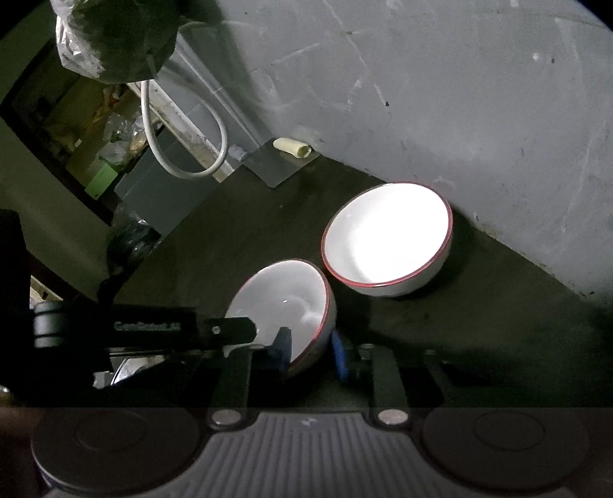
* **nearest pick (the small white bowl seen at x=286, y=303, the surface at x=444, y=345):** The surface at x=444, y=345
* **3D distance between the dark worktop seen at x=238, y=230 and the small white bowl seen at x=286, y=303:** 19.8 centimetres
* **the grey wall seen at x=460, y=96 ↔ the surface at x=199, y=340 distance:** 17.7 centimetres
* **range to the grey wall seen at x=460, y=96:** 10.9 centimetres
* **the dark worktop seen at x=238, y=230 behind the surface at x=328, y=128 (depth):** 7.5 centimetres
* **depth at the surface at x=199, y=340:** 12.6 centimetres
